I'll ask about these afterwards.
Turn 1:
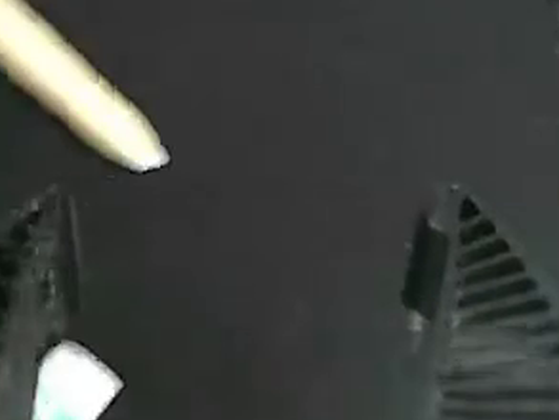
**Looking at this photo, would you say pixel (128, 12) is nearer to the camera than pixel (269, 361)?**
yes

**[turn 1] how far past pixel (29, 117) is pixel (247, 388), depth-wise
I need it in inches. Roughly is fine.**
Something like 2in.

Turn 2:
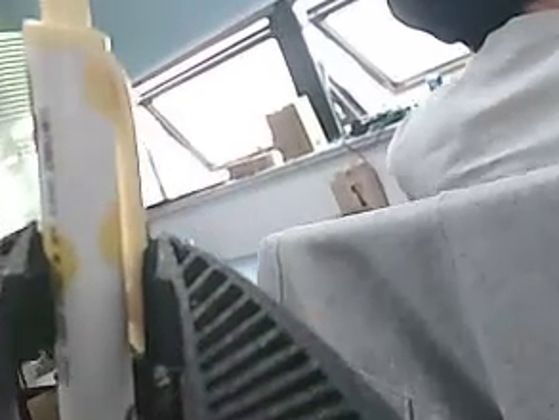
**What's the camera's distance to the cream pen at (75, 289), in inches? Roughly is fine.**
5in.

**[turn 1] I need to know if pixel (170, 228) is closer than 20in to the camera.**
yes

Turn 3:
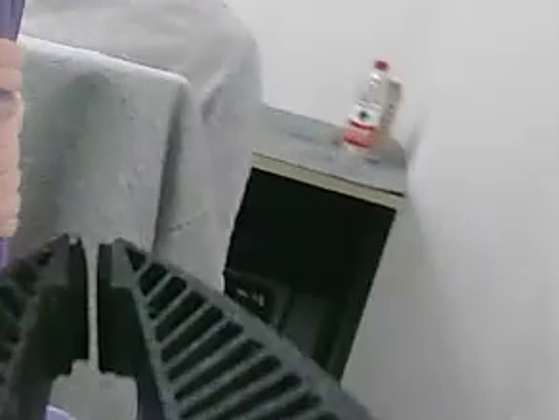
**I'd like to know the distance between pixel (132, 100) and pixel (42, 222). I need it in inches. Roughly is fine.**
That's roughly 5in.

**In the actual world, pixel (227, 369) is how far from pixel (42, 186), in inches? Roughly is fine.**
Around 25in.

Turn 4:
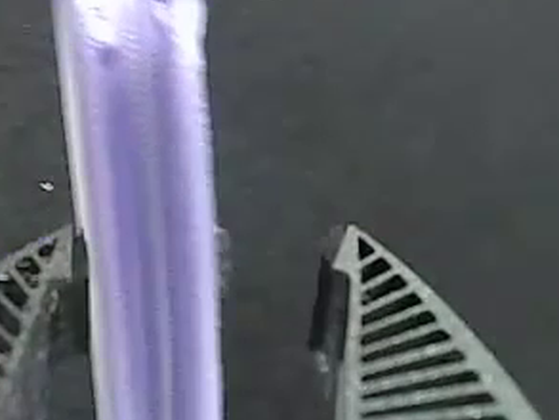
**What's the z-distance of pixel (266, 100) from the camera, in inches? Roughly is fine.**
It's roughly 15in from the lens.

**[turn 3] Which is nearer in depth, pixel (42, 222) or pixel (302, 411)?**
Pixel (302, 411), I think.

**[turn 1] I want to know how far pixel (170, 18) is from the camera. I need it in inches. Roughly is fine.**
Around 10in.

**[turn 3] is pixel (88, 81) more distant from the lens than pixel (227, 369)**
yes

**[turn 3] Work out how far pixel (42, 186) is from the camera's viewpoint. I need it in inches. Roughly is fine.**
Pixel (42, 186) sits about 27in away.

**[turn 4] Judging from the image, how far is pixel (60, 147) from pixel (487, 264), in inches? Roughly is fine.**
roughly 7in

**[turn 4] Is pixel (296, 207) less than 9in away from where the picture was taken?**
no

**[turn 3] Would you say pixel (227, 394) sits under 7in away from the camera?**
yes

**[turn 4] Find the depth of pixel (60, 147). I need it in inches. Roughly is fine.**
14in, roughly.

